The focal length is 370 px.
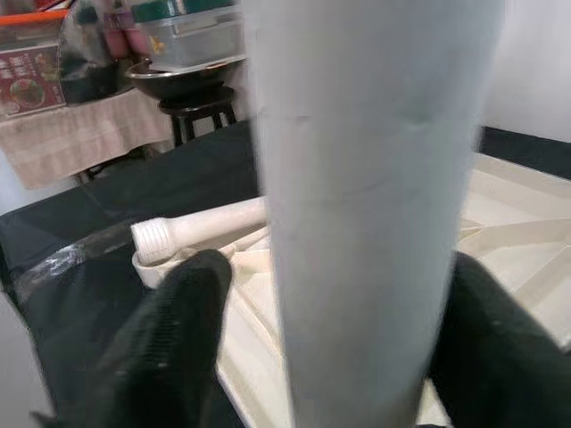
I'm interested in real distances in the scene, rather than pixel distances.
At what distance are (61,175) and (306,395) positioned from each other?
1322 mm

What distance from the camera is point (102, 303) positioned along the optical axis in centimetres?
40.7

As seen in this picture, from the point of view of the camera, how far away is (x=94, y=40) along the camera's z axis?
1.14 meters

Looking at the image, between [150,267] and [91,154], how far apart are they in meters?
0.97

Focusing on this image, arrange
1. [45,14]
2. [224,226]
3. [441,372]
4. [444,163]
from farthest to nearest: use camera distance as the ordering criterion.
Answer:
1. [45,14]
2. [224,226]
3. [441,372]
4. [444,163]

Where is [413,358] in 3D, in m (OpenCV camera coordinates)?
(0.023, 0.026, 0.065)

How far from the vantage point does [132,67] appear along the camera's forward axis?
1104mm

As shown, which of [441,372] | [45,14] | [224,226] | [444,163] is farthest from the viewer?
[45,14]

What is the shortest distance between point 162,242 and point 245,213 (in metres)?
0.10

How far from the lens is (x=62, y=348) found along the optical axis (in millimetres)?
369

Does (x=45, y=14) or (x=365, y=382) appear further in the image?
(x=45, y=14)

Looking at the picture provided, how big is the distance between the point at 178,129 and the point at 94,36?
0.40m

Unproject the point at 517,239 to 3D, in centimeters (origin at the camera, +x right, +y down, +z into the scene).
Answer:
(26.8, 2.9, 40.8)

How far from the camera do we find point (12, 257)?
503 mm

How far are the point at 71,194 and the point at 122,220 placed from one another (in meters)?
0.17

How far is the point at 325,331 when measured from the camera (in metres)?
0.06

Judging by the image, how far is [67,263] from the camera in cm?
47.1

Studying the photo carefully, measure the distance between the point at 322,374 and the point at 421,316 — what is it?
22 mm

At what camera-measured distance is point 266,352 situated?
0.31m

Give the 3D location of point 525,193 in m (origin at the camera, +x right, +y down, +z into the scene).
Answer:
(0.321, -0.029, 0.473)

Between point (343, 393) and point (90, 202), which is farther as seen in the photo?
point (90, 202)

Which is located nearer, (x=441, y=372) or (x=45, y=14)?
(x=441, y=372)

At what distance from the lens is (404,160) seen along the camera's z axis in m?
0.05
